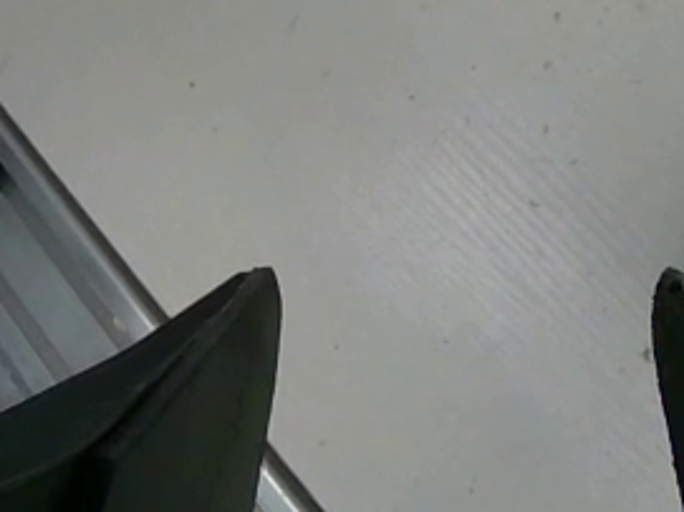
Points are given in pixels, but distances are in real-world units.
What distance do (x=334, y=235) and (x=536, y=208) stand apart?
0.074m

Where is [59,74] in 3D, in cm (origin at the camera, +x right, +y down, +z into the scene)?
(-11.4, -7.4, 41.3)

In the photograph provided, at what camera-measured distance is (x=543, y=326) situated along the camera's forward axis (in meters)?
0.304

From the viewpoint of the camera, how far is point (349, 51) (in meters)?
0.343

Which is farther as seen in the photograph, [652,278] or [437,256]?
[437,256]

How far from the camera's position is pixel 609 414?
0.960 feet

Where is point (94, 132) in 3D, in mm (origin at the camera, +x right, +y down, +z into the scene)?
(-96, -49, 402)

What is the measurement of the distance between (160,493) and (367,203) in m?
0.245

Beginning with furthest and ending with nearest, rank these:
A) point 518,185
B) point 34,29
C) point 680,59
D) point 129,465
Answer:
point 34,29 > point 518,185 > point 680,59 > point 129,465

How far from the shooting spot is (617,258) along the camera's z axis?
0.292m

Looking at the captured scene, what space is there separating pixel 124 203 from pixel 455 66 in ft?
0.473

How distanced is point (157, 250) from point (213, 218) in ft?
0.090

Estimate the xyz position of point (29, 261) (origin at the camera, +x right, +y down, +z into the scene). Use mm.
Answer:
(-122, 1, 410)

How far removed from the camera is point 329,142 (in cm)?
34.6

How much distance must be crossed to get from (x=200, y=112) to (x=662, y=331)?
0.850 feet

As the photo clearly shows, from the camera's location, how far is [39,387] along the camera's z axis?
403 millimetres

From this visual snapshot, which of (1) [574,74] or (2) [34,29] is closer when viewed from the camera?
(1) [574,74]

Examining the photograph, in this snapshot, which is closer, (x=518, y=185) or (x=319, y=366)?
(x=518, y=185)

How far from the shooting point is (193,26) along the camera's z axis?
379mm

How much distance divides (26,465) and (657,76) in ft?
0.810

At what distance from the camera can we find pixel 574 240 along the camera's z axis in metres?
0.300

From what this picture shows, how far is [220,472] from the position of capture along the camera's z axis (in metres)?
0.118

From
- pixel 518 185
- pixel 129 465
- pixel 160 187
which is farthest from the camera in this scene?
pixel 160 187
